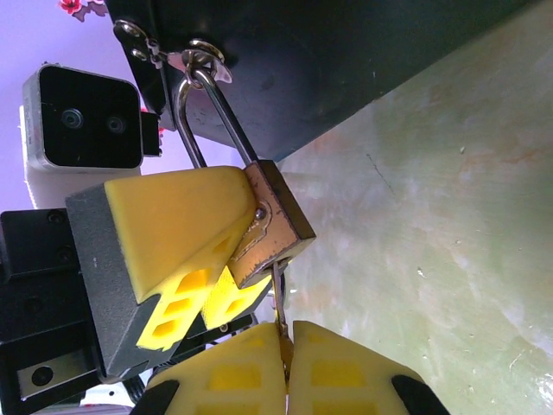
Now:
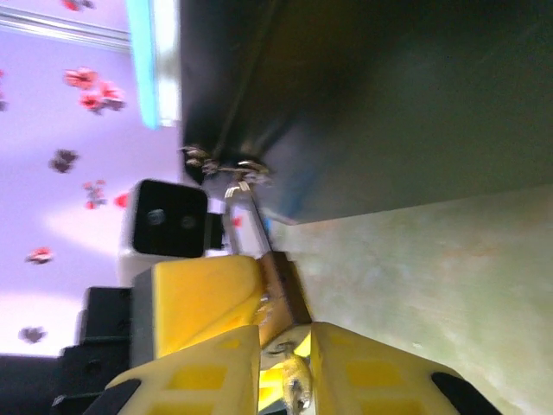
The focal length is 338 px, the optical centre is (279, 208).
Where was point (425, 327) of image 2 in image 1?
[432, 251]
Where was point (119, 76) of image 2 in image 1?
out of view
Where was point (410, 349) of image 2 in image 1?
[412, 276]
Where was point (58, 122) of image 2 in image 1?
[39, 29]
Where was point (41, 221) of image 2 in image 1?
hidden
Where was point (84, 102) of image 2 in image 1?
[65, 6]
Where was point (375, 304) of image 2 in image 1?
[375, 226]
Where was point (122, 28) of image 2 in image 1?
out of view
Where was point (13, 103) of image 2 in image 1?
out of view
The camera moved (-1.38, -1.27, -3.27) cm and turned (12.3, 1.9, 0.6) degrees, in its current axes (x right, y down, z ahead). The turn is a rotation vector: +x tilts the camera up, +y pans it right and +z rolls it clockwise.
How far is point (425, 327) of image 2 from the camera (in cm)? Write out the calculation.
In image 1: (432, 251)
Lens distortion: small
With the camera's turn undone = (432, 251) rotated by (-12.3, -1.9, -0.6) degrees = (427, 325)
Disparity in x = 427 − 425 = 2 px, too small to triangulate
Depth ≈ 17.2 cm
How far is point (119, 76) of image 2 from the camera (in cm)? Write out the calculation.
In image 1: out of view, so can't triangulate
Depth ≈ 80.4 cm
